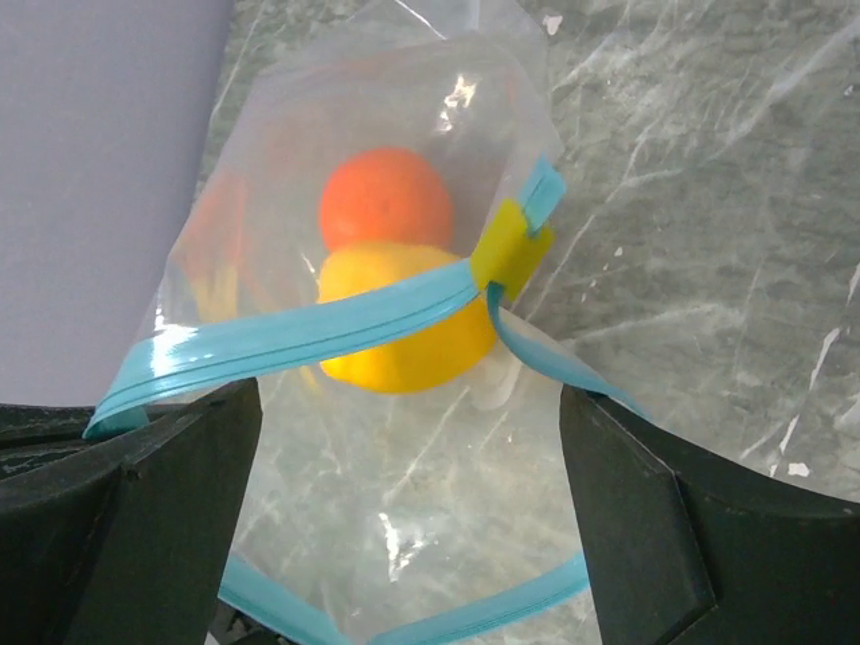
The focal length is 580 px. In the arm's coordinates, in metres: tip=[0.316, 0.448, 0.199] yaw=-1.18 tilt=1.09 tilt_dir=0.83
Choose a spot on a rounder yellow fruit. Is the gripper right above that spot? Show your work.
Rounder yellow fruit: pixel (413, 363)
Going straight down, the gripper lands at: (652, 374)
Gap right in the picture ≈ -0.087 m
Gap up in the picture ≈ 0.006 m
Picture right, in the arm's axes = (cos(yaw), sin(yaw)) = (cos(-1.18), sin(-1.18)) = (0.381, -0.925)
Picture up, in the arm's axes = (-sin(yaw), cos(yaw)) = (0.925, 0.381)
Move = gap right × picture right + gap up × picture up = -0.087 × (0.381, -0.925) + 0.006 × (0.925, 0.381) = (-0.028, 0.083) m
Goal = tip + move = (0.316, 0.448) + (-0.028, 0.083) = (0.288, 0.531) m
Distance to move = √((-0.028)² + 0.083²) = 0.088 m
Lined up (within 0.02 m)? 0.088 ≥ 0.02, so no
